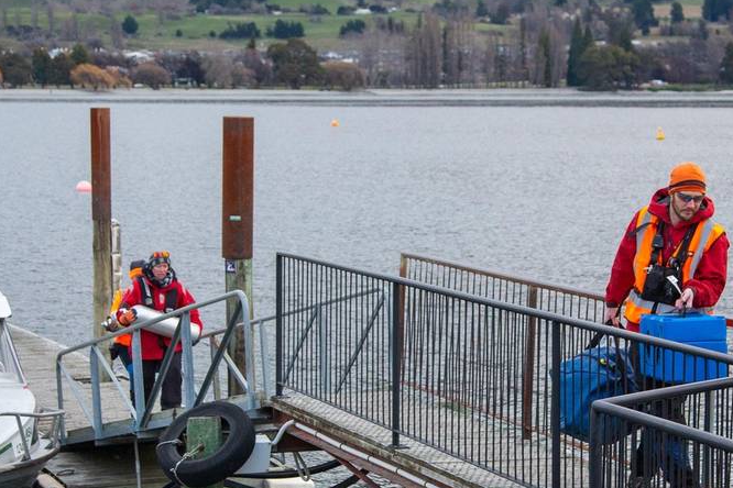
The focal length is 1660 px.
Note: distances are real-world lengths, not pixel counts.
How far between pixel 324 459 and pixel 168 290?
12.1 feet

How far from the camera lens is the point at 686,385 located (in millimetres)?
8505

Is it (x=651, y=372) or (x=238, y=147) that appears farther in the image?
(x=238, y=147)

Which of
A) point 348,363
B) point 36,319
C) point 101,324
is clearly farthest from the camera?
point 36,319

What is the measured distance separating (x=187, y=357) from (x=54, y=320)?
2237cm

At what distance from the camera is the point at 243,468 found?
15.0 m

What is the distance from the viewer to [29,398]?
693 inches

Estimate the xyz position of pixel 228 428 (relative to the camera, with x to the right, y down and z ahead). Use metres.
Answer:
(-1.24, 1.66, 14.94)

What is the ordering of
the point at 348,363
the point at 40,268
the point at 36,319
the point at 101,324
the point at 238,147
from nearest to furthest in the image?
the point at 348,363 → the point at 238,147 → the point at 101,324 → the point at 36,319 → the point at 40,268

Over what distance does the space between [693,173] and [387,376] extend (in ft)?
15.3

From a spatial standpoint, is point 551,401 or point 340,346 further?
point 340,346

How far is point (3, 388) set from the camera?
17715 millimetres

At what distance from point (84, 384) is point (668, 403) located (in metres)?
14.7

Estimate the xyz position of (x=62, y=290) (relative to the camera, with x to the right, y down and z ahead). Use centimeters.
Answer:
(-800, 123, 4352)

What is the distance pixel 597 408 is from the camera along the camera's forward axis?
8097 millimetres

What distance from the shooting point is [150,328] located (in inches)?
674

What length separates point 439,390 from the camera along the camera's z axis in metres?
13.3

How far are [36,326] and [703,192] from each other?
27992mm

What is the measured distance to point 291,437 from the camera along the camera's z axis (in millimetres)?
16118

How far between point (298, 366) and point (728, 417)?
573 centimetres

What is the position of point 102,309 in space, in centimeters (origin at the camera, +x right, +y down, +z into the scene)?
(-419, 104, 2636)

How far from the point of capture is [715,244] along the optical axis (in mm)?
10890

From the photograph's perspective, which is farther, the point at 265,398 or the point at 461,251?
the point at 461,251
